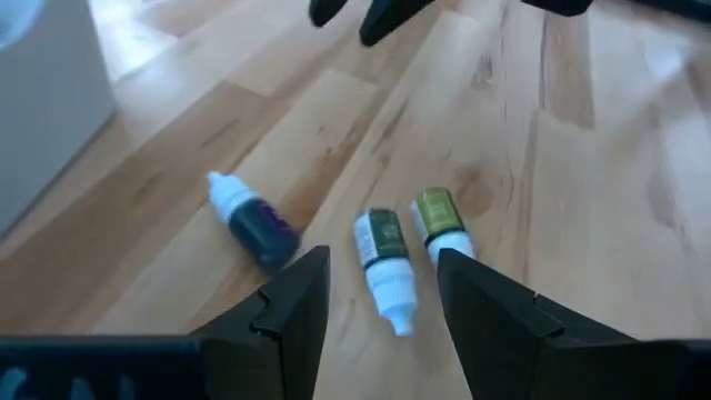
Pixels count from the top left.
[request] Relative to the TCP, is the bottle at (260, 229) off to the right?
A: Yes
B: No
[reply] B
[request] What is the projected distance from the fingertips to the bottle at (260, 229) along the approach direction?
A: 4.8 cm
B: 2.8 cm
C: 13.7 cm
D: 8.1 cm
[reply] B
